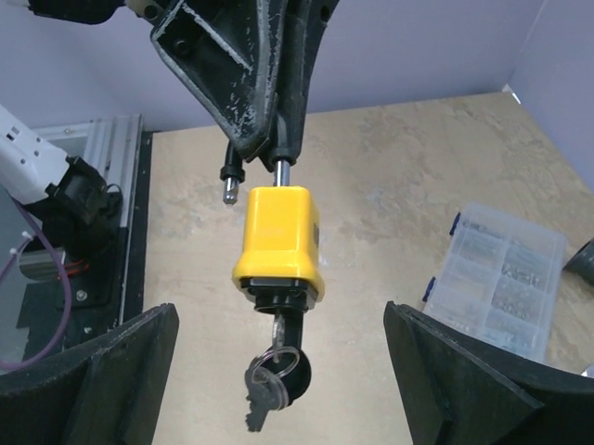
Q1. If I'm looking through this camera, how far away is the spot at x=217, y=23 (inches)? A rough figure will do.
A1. 7in

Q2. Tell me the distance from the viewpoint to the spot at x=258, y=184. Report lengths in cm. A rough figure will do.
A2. 67cm

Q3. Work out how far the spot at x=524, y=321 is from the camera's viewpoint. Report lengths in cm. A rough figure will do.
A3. 48cm

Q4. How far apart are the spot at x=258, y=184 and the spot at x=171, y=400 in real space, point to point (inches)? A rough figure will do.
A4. 14in

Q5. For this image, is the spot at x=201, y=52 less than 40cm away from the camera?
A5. yes

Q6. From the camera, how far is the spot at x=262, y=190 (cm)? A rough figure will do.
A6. 14cm

